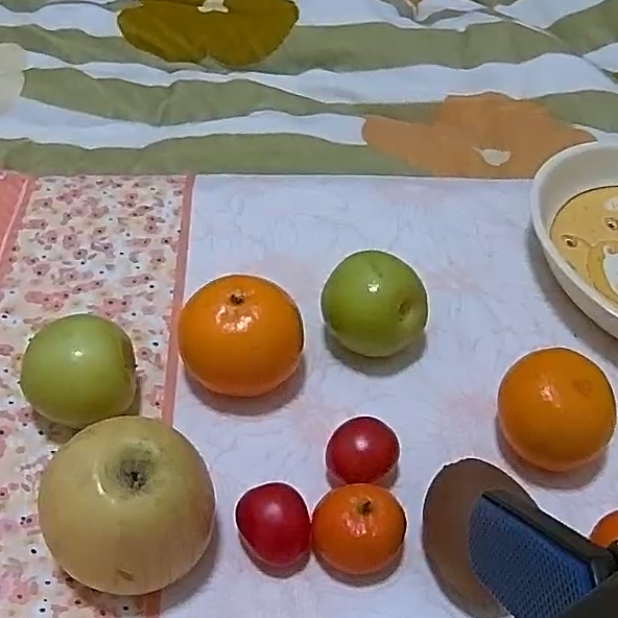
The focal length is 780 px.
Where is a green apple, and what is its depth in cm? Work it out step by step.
Position in the image: (373, 292)
Endpoints: (336, 266), (412, 342)
Apparent size = √((412 - 336)² + (342 - 266)²) = 107 px
Physical size ≈ 5.4 cm
Distance from the camera = focal length · physical size / apparent size = 780 · 5.4 / 107 = 39.4 cm
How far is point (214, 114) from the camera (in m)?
0.899
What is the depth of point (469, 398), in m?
0.379
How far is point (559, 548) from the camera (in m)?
0.107
